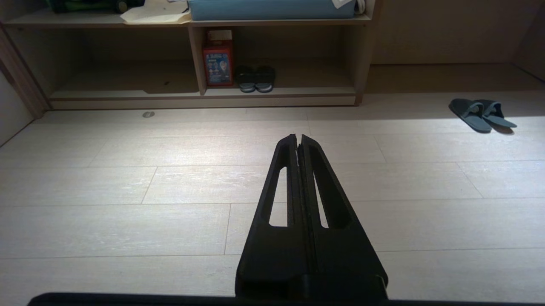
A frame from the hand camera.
The estimated width of the slipper near (468, 109) is 0.4 ft.
